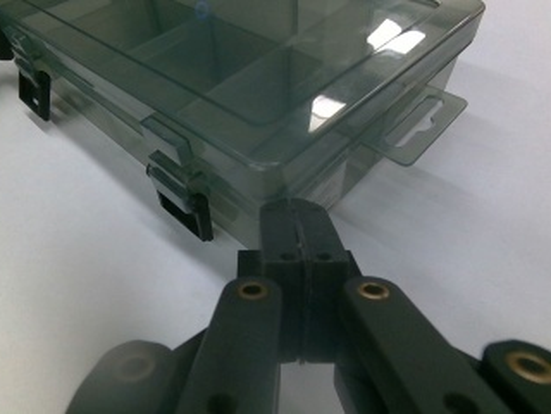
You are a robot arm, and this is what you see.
What's the camera depth reading for the box wall at (253, 85)?
A) 13.0 cm B) 27.0 cm
Answer: A
The surface at (338, 71) further away than the surface at (18, 216)?
A) Yes B) No
Answer: B
Estimate the extra distance from the camera to the surface at (69, 225) compared with the surface at (451, 294).
Answer: 2.3 cm.
Could you check which is nearer to the camera, the surface at (403, 314) or the latch at (185, 211)?
A) the latch at (185, 211) B) the surface at (403, 314)
Answer: B
distance the box wall at (253, 85) and the surface at (451, 294)
A) 17.4 cm B) 5.4 cm C) 9.7 cm
Answer: C
